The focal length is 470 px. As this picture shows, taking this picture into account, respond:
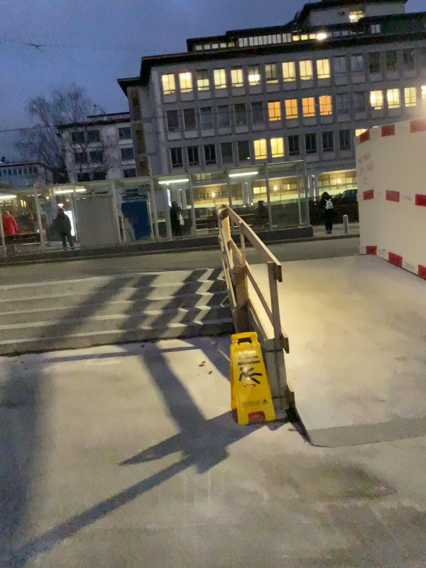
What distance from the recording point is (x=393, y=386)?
3.58m

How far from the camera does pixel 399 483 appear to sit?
2.49m

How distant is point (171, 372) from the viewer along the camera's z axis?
194 inches

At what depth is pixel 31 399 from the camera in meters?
4.41

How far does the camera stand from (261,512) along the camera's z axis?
2.36m

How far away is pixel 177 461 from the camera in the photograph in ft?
9.66

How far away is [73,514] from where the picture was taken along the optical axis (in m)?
2.47

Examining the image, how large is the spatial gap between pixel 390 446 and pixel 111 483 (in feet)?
5.53

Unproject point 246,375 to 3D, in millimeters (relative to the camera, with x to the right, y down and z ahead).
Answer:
(255, 723, 3494)

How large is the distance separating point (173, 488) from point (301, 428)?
0.98 m

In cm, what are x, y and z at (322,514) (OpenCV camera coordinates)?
(53, 116, 229)

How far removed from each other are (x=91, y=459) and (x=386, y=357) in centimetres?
257

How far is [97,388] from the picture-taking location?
4586mm

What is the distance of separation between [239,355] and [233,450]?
0.76 m

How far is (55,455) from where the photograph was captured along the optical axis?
316 cm

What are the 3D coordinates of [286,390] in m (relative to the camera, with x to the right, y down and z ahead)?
(0.54, 0.82, 3.42)
